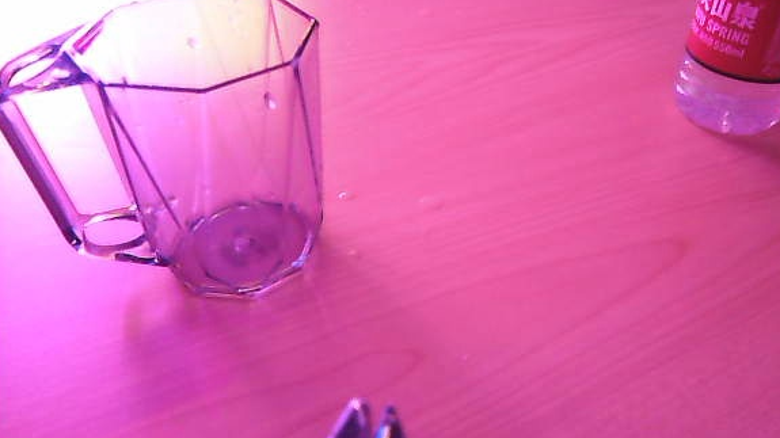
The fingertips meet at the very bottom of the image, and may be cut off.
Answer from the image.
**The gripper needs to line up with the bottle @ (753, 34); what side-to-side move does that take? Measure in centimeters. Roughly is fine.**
Right 17 centimeters.

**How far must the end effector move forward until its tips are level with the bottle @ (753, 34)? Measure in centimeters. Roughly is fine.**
~25 centimeters.

